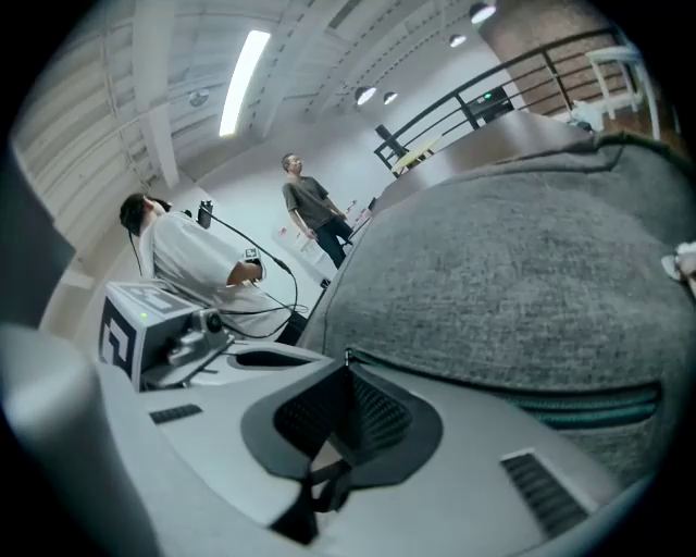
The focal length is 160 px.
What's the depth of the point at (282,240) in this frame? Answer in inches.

Around 95.2 inches

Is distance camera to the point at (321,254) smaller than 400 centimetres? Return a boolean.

True

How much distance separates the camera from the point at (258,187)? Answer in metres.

Around 2.378 metres

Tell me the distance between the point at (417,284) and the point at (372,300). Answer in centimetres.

Around 3.6 centimetres

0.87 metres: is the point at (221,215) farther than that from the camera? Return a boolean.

True

